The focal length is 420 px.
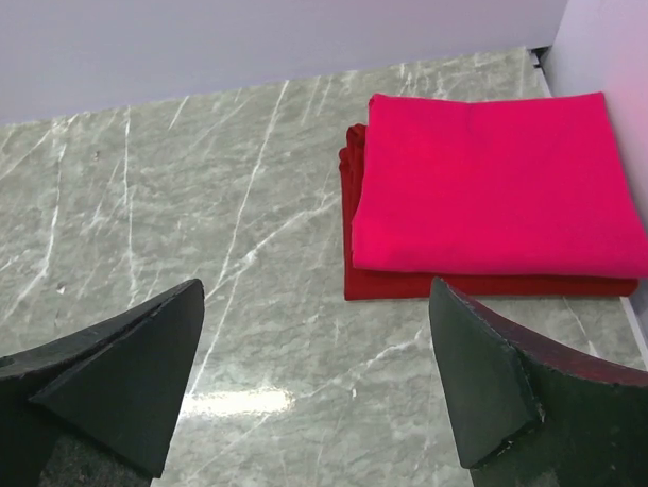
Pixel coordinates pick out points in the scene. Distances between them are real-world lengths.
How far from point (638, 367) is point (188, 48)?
609 millimetres

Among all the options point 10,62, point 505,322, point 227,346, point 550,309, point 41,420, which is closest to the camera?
point 41,420

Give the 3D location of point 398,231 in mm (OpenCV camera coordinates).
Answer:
(71, -12, 395)

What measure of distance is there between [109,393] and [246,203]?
428 mm

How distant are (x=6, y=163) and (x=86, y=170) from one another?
0.141 metres

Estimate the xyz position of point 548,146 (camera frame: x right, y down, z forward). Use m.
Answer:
(0.230, -0.099, 0.421)

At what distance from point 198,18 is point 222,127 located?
0.133 meters

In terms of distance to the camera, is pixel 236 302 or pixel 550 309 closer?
pixel 550 309

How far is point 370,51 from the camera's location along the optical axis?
1.823 ft

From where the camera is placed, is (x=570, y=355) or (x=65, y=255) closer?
(x=570, y=355)

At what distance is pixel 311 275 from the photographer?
451mm

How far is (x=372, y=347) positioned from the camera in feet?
1.336

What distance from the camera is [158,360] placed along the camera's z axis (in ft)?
0.370

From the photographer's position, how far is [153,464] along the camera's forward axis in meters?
0.110

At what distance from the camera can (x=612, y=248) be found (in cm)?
35.4

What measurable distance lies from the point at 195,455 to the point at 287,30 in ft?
1.613

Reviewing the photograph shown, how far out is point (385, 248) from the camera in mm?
390

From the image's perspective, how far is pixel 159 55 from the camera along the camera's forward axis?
551 mm

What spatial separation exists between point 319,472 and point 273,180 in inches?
12.62

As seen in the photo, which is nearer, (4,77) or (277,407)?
(277,407)

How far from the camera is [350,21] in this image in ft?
1.694

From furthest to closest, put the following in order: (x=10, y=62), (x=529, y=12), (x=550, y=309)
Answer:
1. (x=10, y=62)
2. (x=529, y=12)
3. (x=550, y=309)

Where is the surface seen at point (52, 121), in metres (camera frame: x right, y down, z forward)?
(-0.412, -0.184, 0.631)
